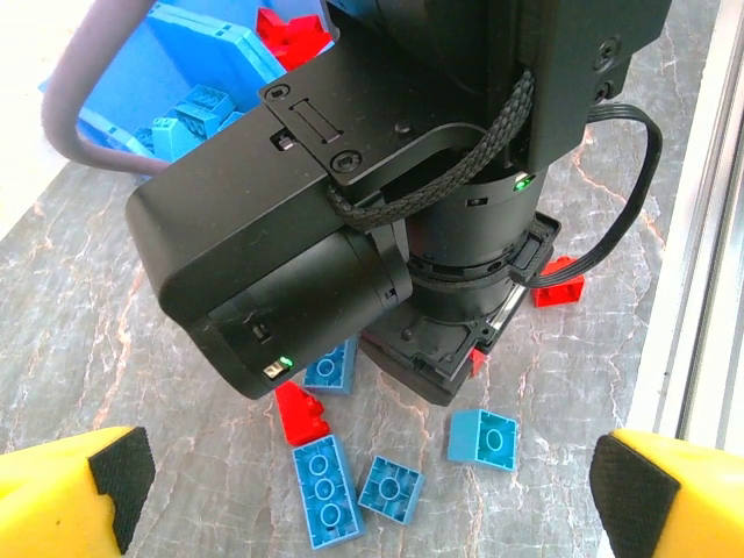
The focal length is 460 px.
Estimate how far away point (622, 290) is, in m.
0.333
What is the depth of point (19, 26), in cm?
54.2
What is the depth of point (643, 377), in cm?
30.2
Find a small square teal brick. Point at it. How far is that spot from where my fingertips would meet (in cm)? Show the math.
Where the fingertips would meet: at (372, 449), depth: about 9.4 cm
Small square teal brick: at (481, 435), depth: about 29.0 cm
Forward = object depth - fingertip depth = 29.0 - 9.4 = 19.6 cm
Right of the fingertips: about 7.2 cm
Down from the fingertips: about 6.4 cm
Total distance = sqrt(forward^2 + right^2 + down^2) = sqrt(19.6^2 + 7.2^2 + 6.4^2) = 21.8 cm
